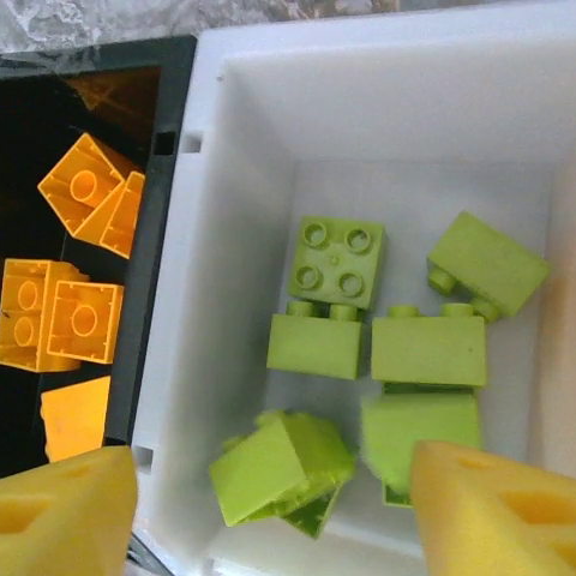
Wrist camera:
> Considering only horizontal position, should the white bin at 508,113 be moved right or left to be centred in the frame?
Left.
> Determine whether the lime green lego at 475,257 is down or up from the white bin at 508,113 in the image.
Down.
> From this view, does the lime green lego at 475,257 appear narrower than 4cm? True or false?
True.
